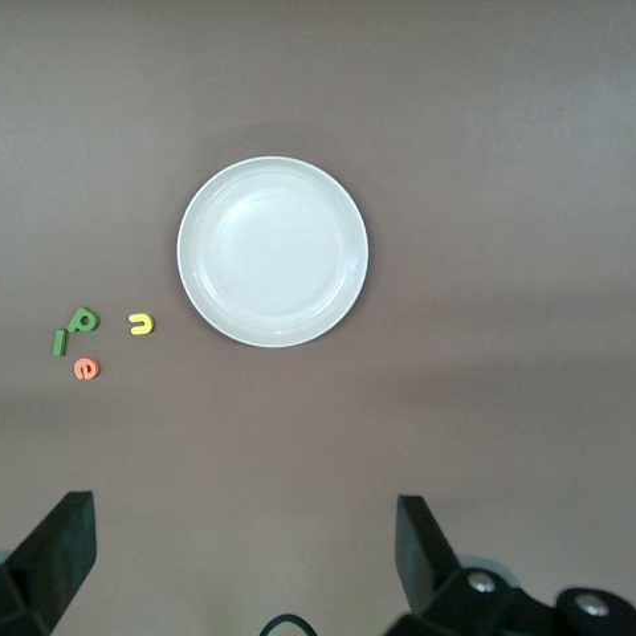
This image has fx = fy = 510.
depth of the plate
=> 554 mm
Would you mind estimating how wide the plate is?
=> 198 mm
